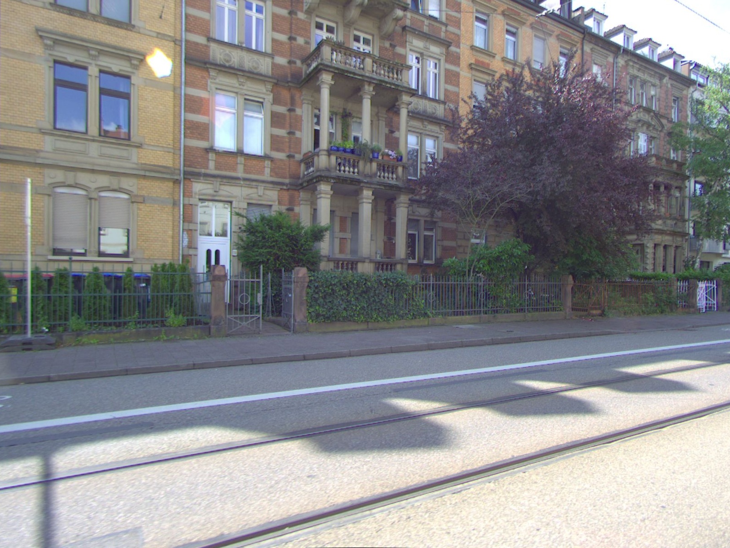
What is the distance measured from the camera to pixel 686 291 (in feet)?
70.4

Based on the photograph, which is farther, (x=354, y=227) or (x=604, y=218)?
(x=354, y=227)

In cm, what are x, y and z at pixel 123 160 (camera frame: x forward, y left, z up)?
(1436, 774, 347)

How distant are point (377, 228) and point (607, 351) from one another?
452 inches

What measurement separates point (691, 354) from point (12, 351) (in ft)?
41.6

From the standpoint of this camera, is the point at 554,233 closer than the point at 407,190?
Yes

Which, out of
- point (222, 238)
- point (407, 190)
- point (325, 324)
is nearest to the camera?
point (325, 324)

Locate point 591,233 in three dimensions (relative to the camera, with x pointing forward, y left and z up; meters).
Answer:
(14.55, -7.32, 1.27)

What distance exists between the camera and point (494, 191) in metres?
13.7

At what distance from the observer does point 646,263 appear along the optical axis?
27.3 meters

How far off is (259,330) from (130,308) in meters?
2.84

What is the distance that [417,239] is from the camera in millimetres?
20715

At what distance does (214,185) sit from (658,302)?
19.3 m

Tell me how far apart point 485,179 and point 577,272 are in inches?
442

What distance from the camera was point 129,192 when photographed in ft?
47.4

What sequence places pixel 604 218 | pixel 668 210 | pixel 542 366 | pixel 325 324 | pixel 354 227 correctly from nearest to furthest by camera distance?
pixel 542 366
pixel 325 324
pixel 604 218
pixel 354 227
pixel 668 210

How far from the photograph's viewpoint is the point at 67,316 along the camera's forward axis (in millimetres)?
8751

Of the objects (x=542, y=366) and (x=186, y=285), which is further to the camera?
(x=186, y=285)

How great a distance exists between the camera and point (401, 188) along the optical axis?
17.5 m

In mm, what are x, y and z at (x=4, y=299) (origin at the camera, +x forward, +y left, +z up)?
(8701, 7016, -486)

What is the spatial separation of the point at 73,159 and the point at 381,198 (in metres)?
11.1

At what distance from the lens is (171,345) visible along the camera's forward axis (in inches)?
342

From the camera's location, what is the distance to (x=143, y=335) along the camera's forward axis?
9376 mm
